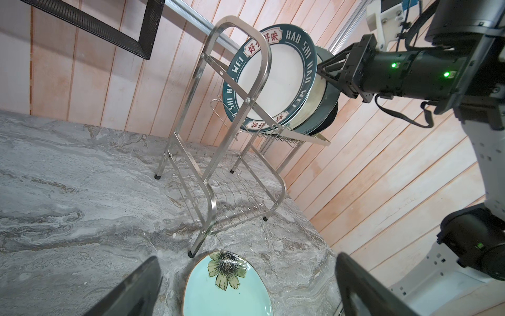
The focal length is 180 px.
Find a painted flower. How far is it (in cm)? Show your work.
Location: (227, 270)
Endpoints: (208, 272), (246, 268)
Size in pixels = √((246 − 208)² + (272 − 268)²) = 38 px
Real size ≈ 9.1 cm
Depth = focal length × real size / size in pixels = 180 × 9.1 / 38 = 43.1 cm
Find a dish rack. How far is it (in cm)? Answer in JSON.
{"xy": [234, 21], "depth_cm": 30.0}
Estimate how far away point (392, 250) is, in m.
0.662
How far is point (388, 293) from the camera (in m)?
0.066
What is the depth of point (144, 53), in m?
0.385
